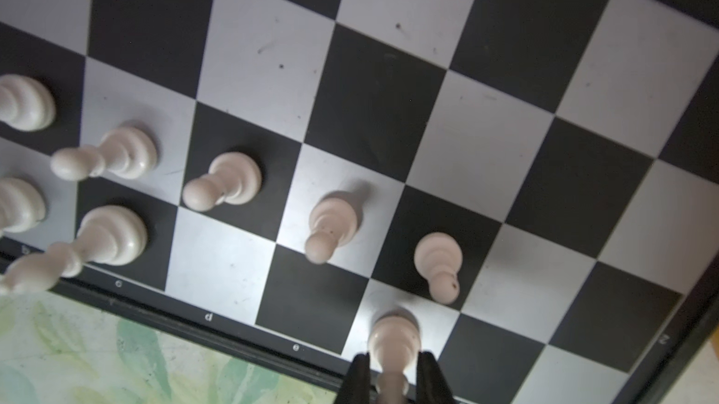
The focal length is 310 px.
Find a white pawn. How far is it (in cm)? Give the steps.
Location: (230, 183)
Edges: (183, 187), (261, 173)
Size in the image = √((261 − 183)² + (187 − 173)²) = 79 px
Real size ≈ 2.2 cm
Distance from the camera = focal length × real size ÷ size in the image = 310 × 2.2 ÷ 79 = 8.6 cm
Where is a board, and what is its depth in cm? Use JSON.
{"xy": [541, 77], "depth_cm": 9.2}
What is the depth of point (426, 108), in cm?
9.6
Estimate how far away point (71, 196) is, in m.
0.109
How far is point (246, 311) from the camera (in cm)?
11.8
